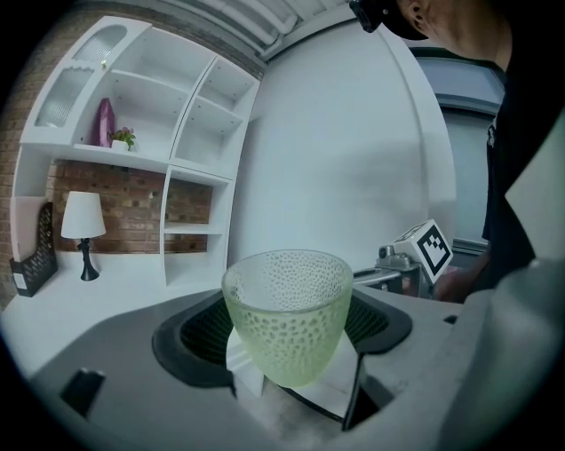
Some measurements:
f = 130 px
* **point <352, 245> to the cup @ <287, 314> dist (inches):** 19.5
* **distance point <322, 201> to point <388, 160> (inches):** 11.8
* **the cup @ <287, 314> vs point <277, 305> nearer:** cup @ <287, 314>
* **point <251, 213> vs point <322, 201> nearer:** point <322, 201>
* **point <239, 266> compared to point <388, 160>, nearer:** point <239, 266>
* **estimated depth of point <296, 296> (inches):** 3.9
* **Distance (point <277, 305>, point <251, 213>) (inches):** 29.4
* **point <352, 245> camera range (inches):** 18.3
